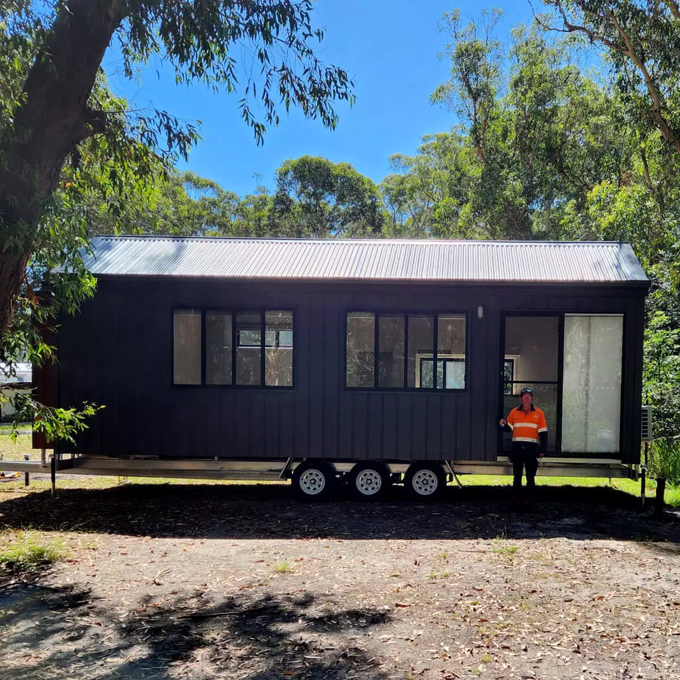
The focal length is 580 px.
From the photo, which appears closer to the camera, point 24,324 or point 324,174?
point 24,324

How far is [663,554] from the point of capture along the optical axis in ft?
18.5

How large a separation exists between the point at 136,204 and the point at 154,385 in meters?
2.72

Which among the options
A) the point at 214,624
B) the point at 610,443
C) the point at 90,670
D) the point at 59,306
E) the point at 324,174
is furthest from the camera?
the point at 324,174

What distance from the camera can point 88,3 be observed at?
14.6 ft

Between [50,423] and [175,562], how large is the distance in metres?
1.70

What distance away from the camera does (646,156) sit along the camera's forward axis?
17.4 meters

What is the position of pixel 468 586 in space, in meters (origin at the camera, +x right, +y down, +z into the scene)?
(1.04, 2.00, 4.74)

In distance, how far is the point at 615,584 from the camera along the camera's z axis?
15.8 ft

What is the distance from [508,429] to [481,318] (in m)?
2.21

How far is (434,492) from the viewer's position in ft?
25.7

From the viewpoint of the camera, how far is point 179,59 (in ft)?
18.2

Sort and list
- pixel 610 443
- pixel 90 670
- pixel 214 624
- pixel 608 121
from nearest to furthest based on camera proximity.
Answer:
pixel 90 670, pixel 214 624, pixel 610 443, pixel 608 121

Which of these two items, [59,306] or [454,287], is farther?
[454,287]

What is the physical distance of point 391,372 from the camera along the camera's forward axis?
7.89m

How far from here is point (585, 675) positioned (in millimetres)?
3371

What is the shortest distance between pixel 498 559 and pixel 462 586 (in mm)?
841

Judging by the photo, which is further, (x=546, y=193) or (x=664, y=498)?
(x=546, y=193)

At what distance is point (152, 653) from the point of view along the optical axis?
3.61 m

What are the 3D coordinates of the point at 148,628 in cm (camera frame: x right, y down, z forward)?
(-130, 196, 396)

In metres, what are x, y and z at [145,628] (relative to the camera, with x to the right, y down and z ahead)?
(-1.33, 1.96, 3.96)

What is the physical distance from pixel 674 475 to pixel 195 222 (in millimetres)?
26752

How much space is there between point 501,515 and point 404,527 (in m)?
1.34
